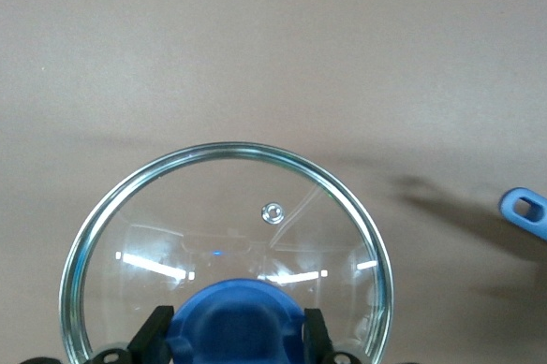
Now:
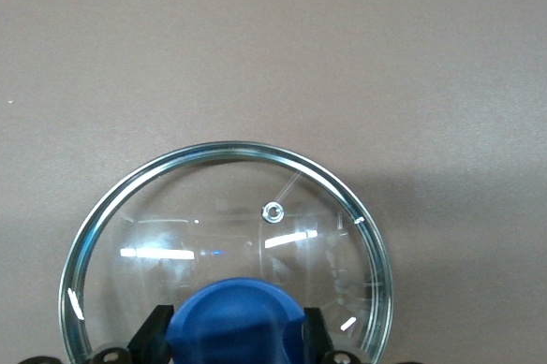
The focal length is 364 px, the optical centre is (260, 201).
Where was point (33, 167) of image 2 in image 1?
[50, 108]
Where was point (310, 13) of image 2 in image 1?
[217, 51]
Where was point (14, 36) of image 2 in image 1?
[46, 29]
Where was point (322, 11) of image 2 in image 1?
[224, 51]
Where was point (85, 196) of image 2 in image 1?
[78, 129]
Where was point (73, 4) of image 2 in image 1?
[82, 17]
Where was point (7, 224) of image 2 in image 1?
[32, 137]
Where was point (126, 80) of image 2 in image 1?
[108, 69]
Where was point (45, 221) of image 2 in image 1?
[54, 139]
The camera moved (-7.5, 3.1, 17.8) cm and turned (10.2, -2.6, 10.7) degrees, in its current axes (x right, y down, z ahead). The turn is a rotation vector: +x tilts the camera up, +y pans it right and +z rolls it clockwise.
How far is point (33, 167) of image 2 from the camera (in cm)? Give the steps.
In image 1: (50, 108)
Lens distortion: small
With the camera's turn undone = (50, 108) rotated by (-10.2, 2.6, -10.7) degrees = (68, 213)
Disparity in y = 213 - 167 = 46 px
Pixels from centre = 213 - 201 = 12 px
Depth = (focal length * move down - pixels from centre * move ahead) / disparity = (364 * 3.1 - 12 * 17.8) / 46 = (1128.4 - 213.6) / 46 = 914.8 / 46 = 19.9 cm
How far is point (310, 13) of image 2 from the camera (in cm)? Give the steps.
In image 1: (217, 51)
Lens distortion: small
With the camera's turn undone = (217, 51) rotated by (-10.2, 2.6, -10.7) degrees = (216, 131)
Disparity in y = 131 - 13 = 118 px
Pixels from centre = 131 - 201 = -70 px
Depth = (focal length * move down - pixels from centre * move ahead) / disparity = (364 * 3.1 - (-70) * 17.8) / 118 = (1128.4 - (-1246)) / 118 = 2374.4 / 118 = 20.1 cm
